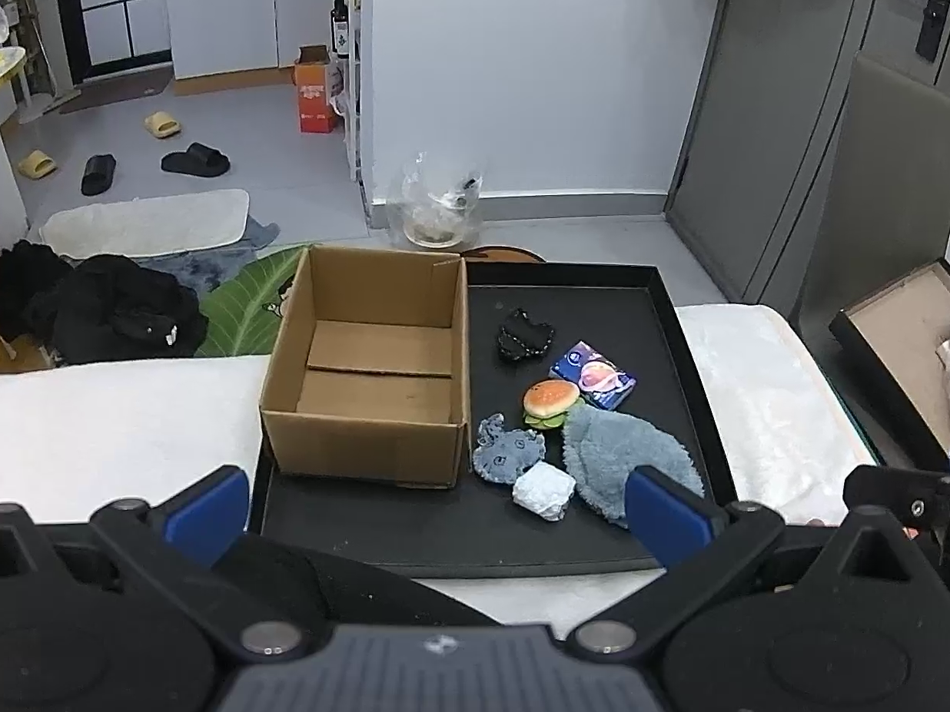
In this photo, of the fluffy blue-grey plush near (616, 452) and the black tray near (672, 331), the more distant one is the black tray.
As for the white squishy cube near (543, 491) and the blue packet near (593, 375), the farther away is the blue packet.
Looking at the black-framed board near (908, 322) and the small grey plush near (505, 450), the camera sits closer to the small grey plush.
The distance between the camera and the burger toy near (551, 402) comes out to 0.500 metres.
